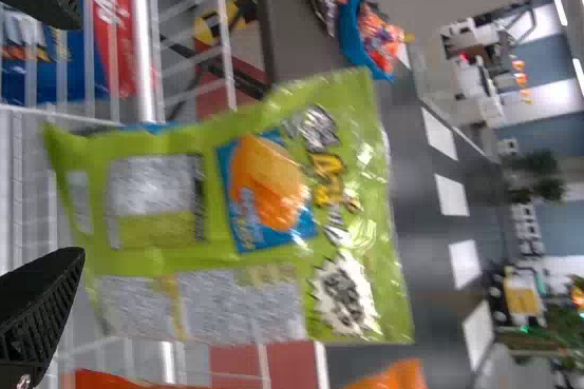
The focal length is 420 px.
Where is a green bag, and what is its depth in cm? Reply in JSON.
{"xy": [225, 234], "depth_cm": 24.1}
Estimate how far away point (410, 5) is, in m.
1.726
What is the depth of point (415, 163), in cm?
464.8
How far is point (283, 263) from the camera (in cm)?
23.6
